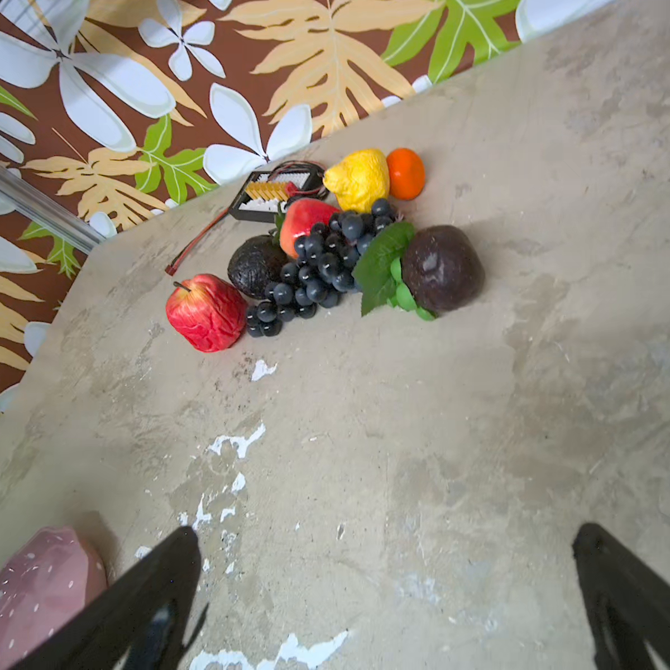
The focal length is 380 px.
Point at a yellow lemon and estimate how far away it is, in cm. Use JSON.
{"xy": [357, 177], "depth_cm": 32.2}
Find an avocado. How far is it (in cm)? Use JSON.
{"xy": [256, 263], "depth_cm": 36.3}
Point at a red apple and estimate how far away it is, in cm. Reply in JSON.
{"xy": [204, 305], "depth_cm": 35.7}
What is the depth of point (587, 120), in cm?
31.7
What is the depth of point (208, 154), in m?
0.610
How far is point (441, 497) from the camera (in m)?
0.238
